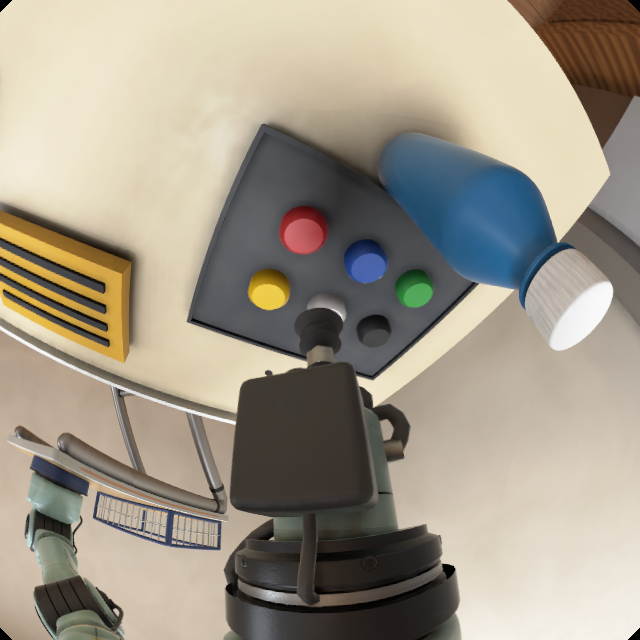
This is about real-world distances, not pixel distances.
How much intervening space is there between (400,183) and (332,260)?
0.093 m

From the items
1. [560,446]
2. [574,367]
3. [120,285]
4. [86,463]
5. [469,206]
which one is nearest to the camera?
[469,206]

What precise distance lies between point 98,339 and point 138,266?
105 millimetres

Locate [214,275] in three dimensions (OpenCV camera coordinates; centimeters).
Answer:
(-8.8, -3.7, 21.0)

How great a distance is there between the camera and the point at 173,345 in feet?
0.924

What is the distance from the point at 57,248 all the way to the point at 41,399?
2.318 meters

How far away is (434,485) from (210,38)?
1256 mm

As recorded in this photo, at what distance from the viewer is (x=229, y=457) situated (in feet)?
6.234

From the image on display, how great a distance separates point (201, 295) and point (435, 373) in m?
1.103

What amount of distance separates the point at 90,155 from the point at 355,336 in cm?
30.0

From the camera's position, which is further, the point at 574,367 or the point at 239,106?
the point at 574,367

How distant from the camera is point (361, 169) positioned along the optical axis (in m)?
0.167

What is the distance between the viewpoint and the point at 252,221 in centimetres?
18.0

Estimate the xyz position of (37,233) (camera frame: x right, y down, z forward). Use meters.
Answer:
(-0.263, -0.080, 0.139)

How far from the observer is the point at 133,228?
0.179 meters

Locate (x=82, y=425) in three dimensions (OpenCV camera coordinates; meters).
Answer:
(-1.794, 0.797, 1.343)

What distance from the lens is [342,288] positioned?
228 mm

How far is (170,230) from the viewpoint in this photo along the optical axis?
0.611 feet

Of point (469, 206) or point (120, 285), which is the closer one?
point (469, 206)

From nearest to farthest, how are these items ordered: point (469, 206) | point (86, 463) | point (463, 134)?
point (469, 206)
point (463, 134)
point (86, 463)

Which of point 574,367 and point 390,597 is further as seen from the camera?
point 574,367

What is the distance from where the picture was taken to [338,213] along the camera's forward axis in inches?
7.10

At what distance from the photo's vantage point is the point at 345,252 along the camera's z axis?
0.202m
